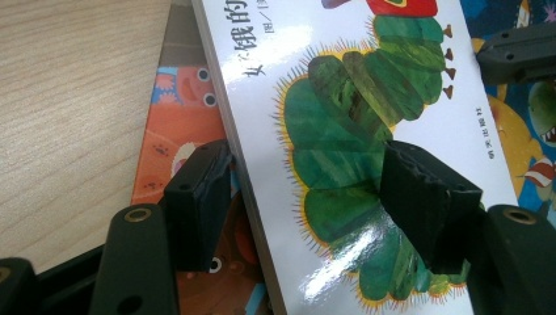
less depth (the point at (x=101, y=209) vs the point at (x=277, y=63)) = point at (x=277, y=63)
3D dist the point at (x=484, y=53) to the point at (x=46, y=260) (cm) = 20.5
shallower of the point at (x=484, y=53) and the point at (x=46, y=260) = point at (x=46, y=260)
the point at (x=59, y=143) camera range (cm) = 10.5
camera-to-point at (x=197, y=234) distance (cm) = 6.7
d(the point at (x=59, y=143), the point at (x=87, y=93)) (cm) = 2.1
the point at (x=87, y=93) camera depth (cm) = 10.9
